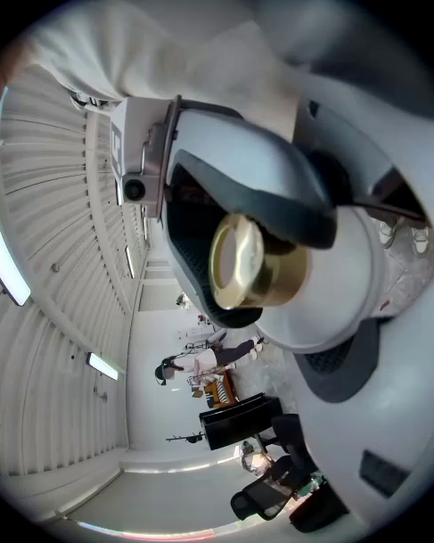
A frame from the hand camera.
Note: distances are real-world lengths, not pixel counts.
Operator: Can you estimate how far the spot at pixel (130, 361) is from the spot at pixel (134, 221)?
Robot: 5.25 metres
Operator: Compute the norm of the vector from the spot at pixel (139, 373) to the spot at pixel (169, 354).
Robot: 1.08 metres
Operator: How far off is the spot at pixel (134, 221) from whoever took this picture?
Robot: 4.97 metres
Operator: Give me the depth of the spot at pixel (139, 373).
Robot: 3.00 metres
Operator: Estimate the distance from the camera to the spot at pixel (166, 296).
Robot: 5.54 metres
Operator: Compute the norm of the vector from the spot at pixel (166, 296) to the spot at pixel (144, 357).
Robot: 2.66 metres
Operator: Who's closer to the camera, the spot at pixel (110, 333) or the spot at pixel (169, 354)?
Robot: the spot at pixel (110, 333)
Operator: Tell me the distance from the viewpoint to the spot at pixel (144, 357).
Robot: 3.40 metres
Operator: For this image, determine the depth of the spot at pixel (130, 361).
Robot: 3.18 metres
